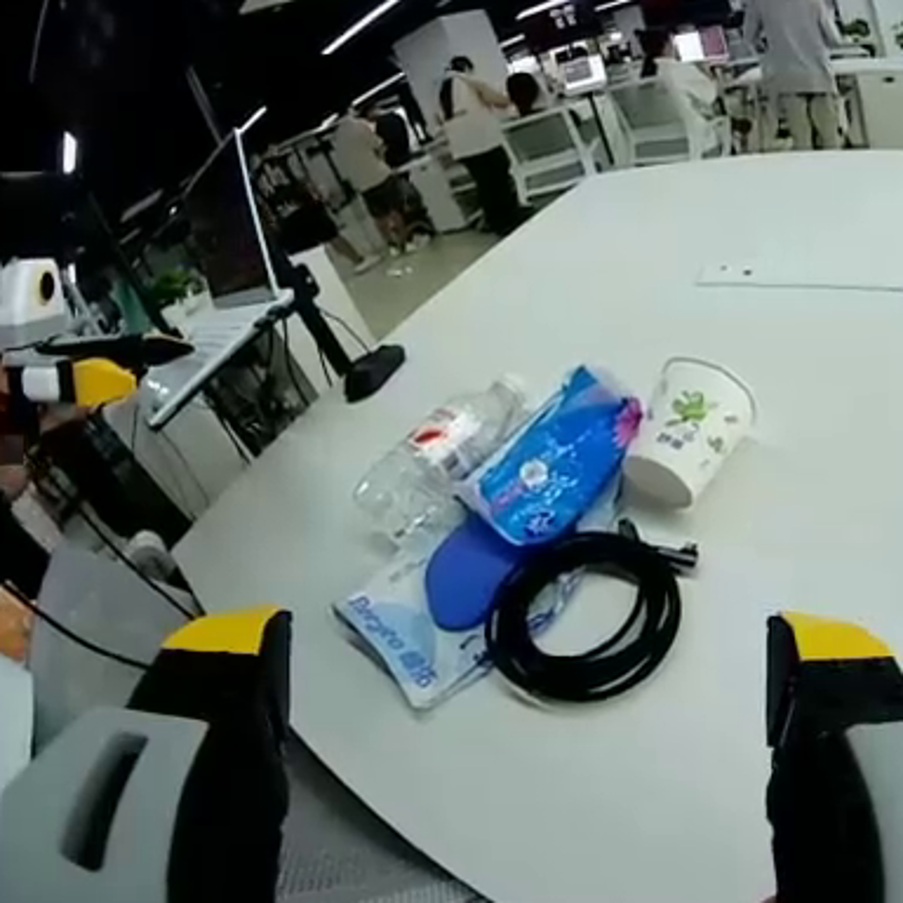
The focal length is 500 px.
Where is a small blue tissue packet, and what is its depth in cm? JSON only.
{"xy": [537, 485], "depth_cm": 33.5}
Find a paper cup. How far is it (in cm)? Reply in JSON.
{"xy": [699, 412], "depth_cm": 29.5}
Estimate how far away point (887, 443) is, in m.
0.271
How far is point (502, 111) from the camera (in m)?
2.915
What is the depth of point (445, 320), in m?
0.720
